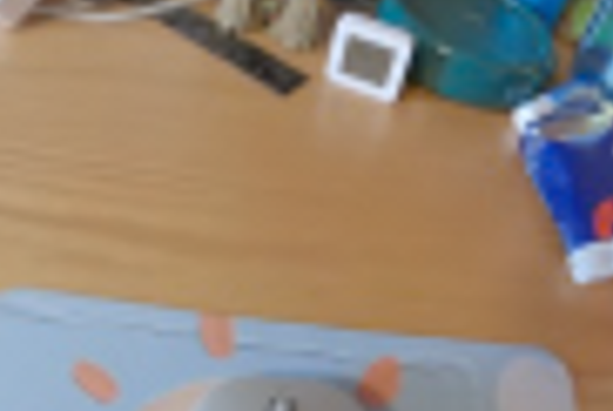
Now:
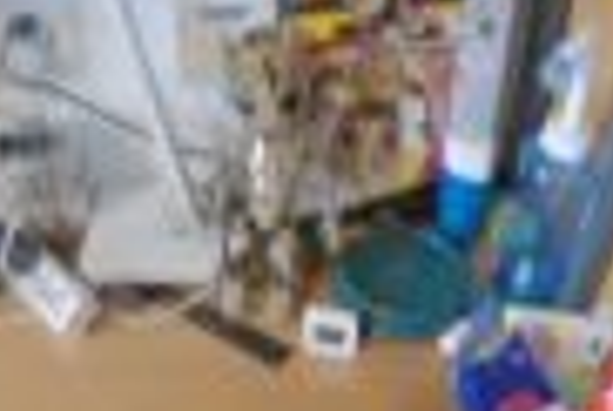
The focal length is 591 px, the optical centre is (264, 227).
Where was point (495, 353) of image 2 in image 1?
[591, 139]
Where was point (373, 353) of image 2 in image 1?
[422, 106]
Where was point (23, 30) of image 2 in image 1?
out of view
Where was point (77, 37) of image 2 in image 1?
out of view
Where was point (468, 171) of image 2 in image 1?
out of view
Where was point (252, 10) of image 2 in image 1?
out of view
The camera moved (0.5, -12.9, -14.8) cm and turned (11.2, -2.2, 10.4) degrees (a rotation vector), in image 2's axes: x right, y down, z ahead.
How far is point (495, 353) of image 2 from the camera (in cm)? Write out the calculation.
In image 1: (591, 139)
Lens distortion: too large to triangulate
Depth by eye ≈ 44.9 cm
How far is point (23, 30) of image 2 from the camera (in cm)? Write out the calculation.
In image 1: out of view, so can't triangulate
Depth by eye ≈ 50.5 cm
